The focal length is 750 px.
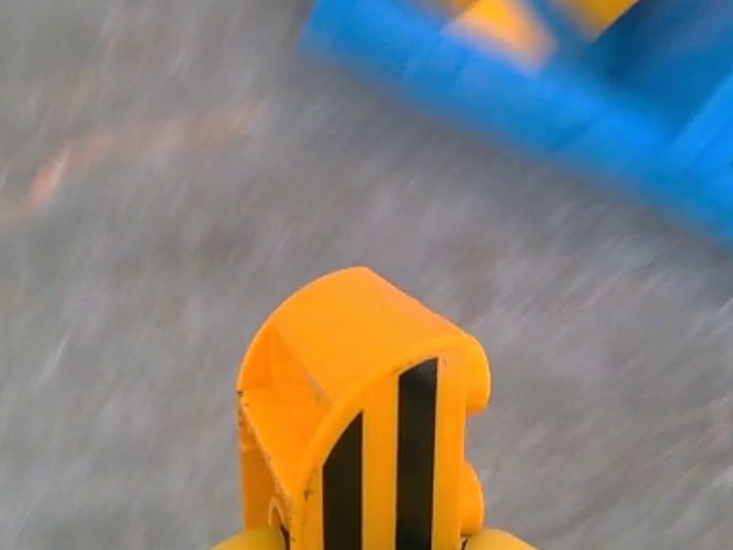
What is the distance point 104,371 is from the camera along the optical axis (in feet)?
0.855

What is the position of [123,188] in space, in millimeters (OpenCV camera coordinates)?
(-90, -32, 277)

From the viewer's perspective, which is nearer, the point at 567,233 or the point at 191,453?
the point at 191,453

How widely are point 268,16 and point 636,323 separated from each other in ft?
0.674

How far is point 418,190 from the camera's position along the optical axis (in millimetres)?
314

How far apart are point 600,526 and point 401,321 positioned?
258 millimetres

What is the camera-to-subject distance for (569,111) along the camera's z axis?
27.9 centimetres

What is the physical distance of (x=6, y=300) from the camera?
25.6cm

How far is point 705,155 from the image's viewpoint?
0.929 ft

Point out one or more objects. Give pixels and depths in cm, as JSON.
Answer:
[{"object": "blue plastic bin", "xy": [564, 113], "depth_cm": 28.0}]

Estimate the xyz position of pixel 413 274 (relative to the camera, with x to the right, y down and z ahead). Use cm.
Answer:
(1.9, 0.0, 30.4)

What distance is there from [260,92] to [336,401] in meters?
0.246

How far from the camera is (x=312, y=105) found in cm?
30.7

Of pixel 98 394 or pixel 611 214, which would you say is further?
pixel 611 214

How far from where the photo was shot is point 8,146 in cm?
26.8

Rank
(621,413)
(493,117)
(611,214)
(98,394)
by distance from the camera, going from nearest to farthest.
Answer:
1. (98,394)
2. (493,117)
3. (621,413)
4. (611,214)

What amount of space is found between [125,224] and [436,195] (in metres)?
0.125

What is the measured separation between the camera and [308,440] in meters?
0.081
